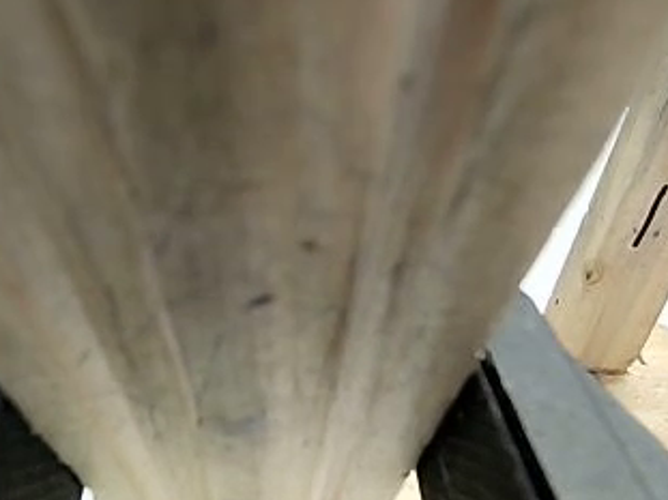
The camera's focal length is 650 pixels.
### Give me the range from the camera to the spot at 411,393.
about 67 mm

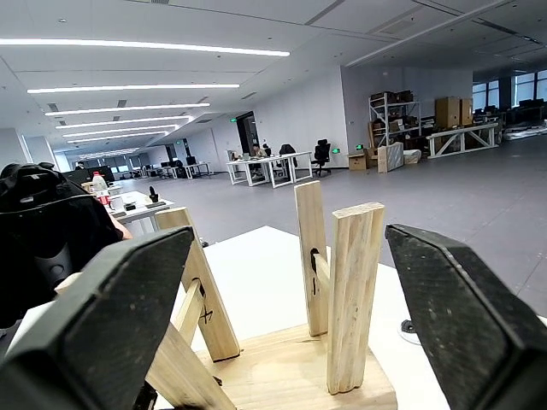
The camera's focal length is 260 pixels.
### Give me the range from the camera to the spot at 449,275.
about 65 mm

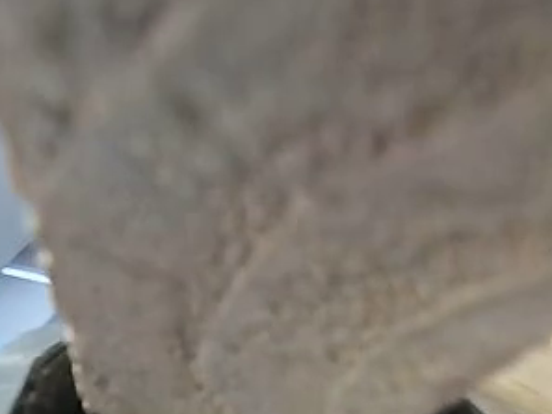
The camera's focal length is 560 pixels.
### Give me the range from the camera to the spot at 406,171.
about 47 mm

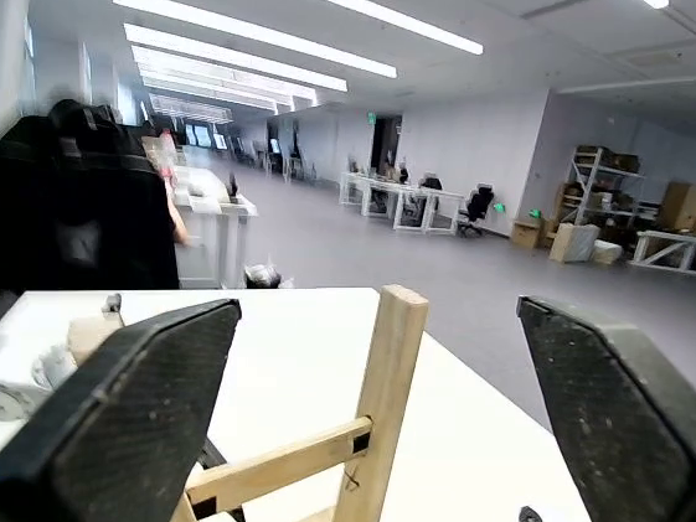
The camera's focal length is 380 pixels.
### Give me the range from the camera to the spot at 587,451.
about 65 mm

